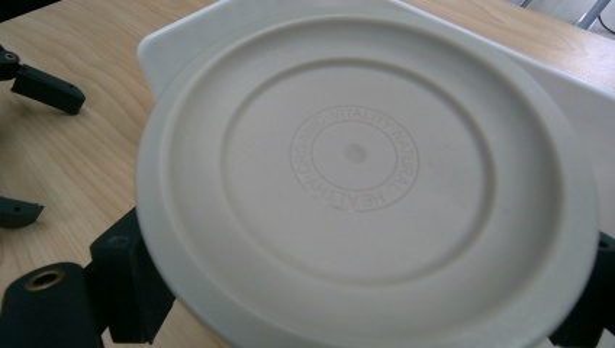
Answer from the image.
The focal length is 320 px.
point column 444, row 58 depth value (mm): 88
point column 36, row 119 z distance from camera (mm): 246
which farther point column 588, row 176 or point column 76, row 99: point column 76, row 99
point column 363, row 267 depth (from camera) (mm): 65
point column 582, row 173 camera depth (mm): 70
